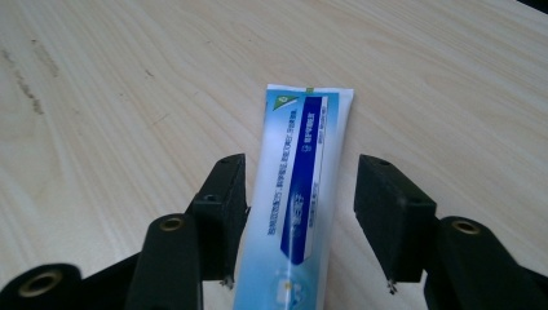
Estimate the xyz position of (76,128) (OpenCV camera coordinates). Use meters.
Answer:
(-0.141, -0.019, 0.201)

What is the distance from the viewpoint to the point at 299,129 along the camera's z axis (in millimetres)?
164

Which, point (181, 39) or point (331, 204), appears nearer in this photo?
point (331, 204)

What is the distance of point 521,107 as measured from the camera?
179mm

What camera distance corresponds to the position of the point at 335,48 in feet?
0.701

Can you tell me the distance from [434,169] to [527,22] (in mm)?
149

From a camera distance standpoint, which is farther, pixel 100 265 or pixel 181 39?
pixel 181 39

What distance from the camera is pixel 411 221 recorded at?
70 millimetres

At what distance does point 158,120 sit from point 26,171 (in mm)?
93

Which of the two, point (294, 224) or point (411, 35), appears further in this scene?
point (411, 35)

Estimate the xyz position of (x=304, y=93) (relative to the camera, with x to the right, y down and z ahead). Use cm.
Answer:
(2.0, -4.1, 18.7)

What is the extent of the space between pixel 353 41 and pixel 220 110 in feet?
0.376

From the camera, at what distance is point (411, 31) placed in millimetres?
215

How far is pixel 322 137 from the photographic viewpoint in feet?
0.522

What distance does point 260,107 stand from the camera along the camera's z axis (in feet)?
0.642

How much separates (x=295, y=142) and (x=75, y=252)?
14.2 cm

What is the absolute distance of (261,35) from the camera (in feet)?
0.740

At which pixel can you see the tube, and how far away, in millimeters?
(304, 116), 169 millimeters
